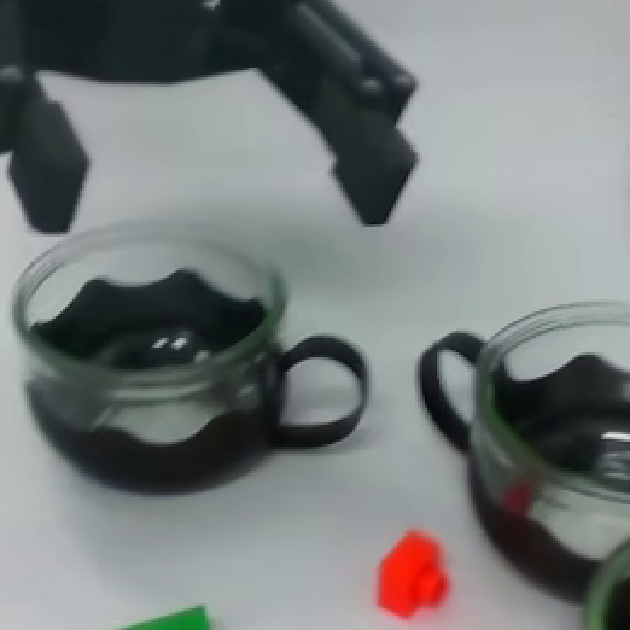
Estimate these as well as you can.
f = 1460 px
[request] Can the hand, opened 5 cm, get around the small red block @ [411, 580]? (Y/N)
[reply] Y
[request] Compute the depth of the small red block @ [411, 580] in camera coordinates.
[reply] I'd estimate 0.360 m.
